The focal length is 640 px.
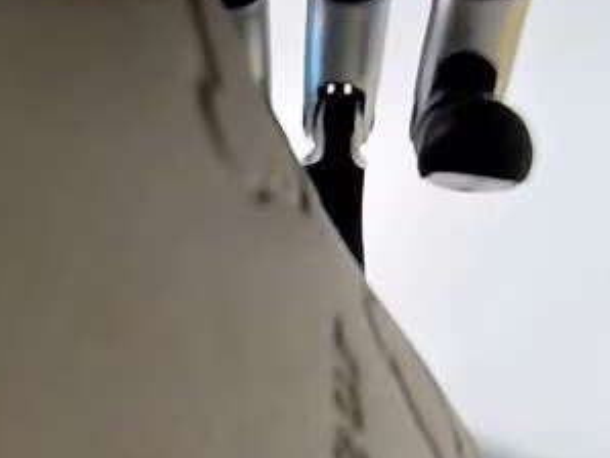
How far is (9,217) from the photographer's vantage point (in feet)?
0.127

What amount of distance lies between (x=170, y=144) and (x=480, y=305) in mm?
503

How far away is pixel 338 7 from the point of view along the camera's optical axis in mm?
123

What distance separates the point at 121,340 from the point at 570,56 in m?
0.448

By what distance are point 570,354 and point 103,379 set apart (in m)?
0.485

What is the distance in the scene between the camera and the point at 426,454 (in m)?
0.072

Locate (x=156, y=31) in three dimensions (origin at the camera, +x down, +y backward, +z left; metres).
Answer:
(-0.019, -0.061, 0.014)

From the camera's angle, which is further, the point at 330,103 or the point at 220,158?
the point at 330,103

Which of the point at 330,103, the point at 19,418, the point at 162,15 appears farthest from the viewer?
the point at 330,103

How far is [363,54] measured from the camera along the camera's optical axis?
0.433 ft

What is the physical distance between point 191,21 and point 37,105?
1.8 cm

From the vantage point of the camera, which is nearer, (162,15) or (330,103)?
(162,15)

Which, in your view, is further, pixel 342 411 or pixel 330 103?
pixel 330 103

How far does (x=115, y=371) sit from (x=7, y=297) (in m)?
0.010

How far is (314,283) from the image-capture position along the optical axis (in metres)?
0.066

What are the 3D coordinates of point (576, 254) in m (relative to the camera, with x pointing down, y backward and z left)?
(0.019, -0.463, -0.179)

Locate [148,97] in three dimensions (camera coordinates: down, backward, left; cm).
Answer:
(-1.2, -5.6, 1.4)

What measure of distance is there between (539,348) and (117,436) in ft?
1.624

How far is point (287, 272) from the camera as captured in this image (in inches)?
2.41

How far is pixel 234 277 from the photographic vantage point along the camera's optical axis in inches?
2.12

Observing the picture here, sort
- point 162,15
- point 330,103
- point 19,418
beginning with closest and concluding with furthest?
point 19,418
point 162,15
point 330,103

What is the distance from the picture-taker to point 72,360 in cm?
4.1

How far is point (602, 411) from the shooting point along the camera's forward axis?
0.469m
